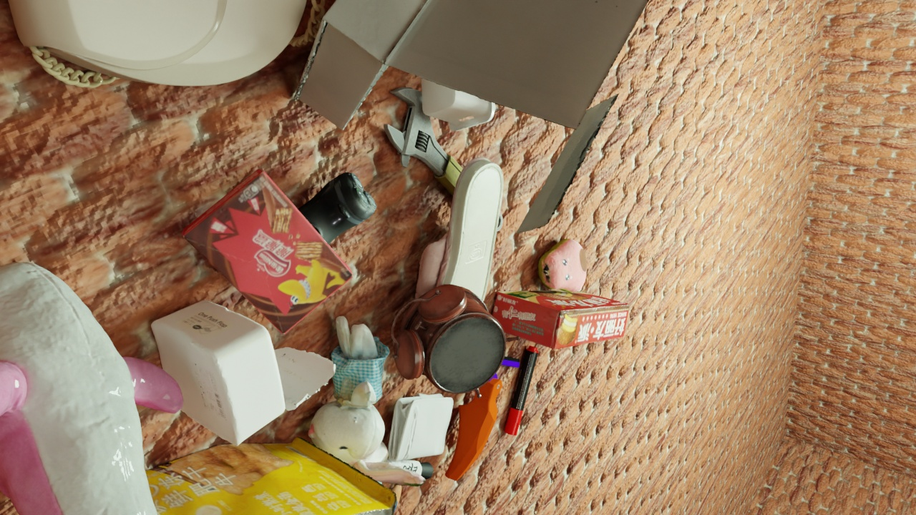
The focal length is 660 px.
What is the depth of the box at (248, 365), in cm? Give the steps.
Opposite edges: (153, 321), (305, 400)
Real size ≈ 15.7 cm
Size in pixels = √((305 − 153)² + (400 − 321)²) = 171 px
Depth = focal length × real size ÷ size in pixels = 660 × 15.7 ÷ 171 = 60.6 cm
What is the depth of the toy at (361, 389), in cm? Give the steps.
Opposite edges: (337, 316), (388, 484)
Real size ≈ 19.3 cm
Size in pixels = √((388 − 337)² + (484 − 316)²) = 176 px
Depth = focal length × real size ÷ size in pixels = 660 × 19.3 ÷ 176 = 72.4 cm
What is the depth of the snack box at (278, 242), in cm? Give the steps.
Opposite edges: (218, 201), (313, 309)
Real size ≈ 13.3 cm
Size in pixels = √((313 − 218)² + (309 − 201)²) = 144 px
Depth = focal length × real size ÷ size in pixels = 660 × 13.3 ÷ 144 = 61.0 cm
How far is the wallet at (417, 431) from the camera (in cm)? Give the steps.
Opposite edges: (420, 393), (420, 458)
Real size ≈ 8.4 cm
Size in pixels = 458 − 393 = 65 px
Depth = focal length × real size ÷ size in pixels = 660 × 8.4 ÷ 65 = 85.3 cm
